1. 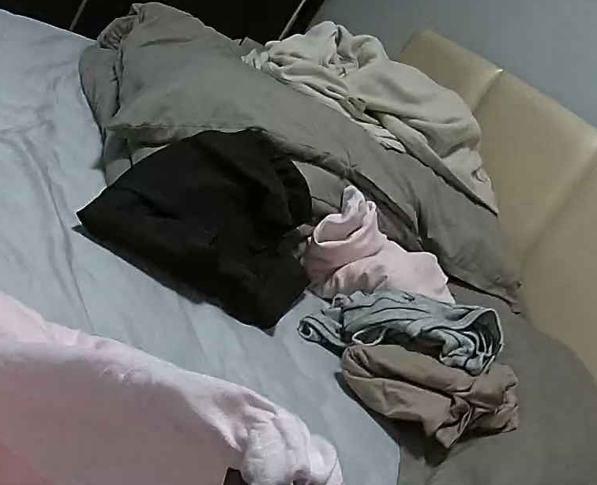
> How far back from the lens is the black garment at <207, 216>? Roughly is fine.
72 cm.
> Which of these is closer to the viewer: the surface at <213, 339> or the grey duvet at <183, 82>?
The surface at <213, 339>.
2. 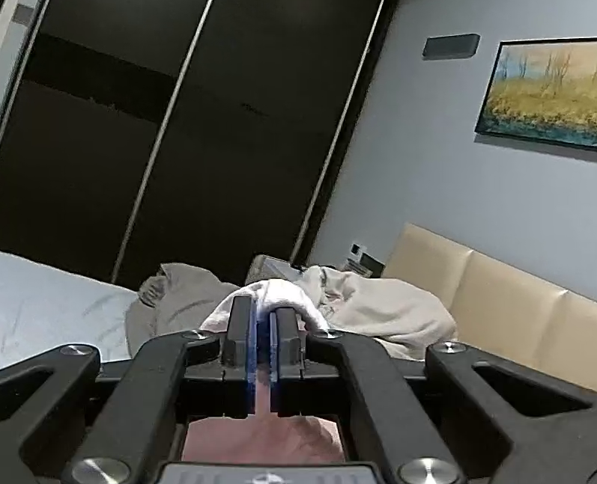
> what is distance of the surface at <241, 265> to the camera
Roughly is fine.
297 cm.
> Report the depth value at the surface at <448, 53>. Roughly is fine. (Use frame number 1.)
181 cm.
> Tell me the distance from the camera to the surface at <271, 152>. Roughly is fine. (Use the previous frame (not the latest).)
82 cm.
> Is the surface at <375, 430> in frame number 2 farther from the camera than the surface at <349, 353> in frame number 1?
No.
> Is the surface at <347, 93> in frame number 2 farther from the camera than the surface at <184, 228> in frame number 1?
Yes.
